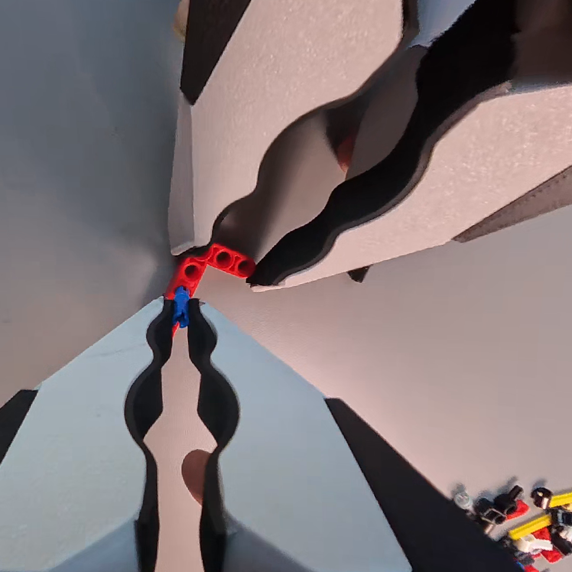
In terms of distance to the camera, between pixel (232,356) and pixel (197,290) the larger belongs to pixel (197,290).
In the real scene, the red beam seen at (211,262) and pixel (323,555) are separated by 0.108 meters, point to point.
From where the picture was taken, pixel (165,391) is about 0.175 meters away.
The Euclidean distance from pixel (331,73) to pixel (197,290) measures 0.091 meters.
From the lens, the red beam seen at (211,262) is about 0.157 meters away.
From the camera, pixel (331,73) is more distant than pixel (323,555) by 0.030 meters.
